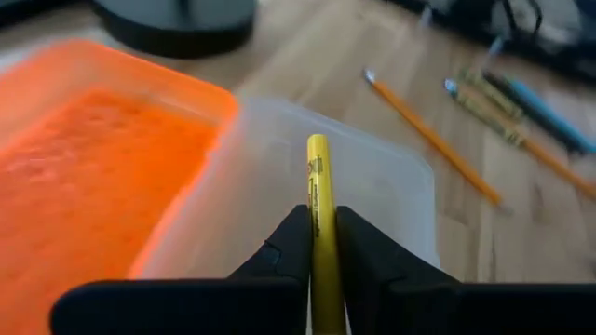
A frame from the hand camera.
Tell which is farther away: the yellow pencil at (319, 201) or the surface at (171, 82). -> the surface at (171, 82)
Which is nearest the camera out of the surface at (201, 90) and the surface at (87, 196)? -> the surface at (87, 196)
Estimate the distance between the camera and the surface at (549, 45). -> 42 centimeters
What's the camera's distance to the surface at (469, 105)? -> 32 centimeters
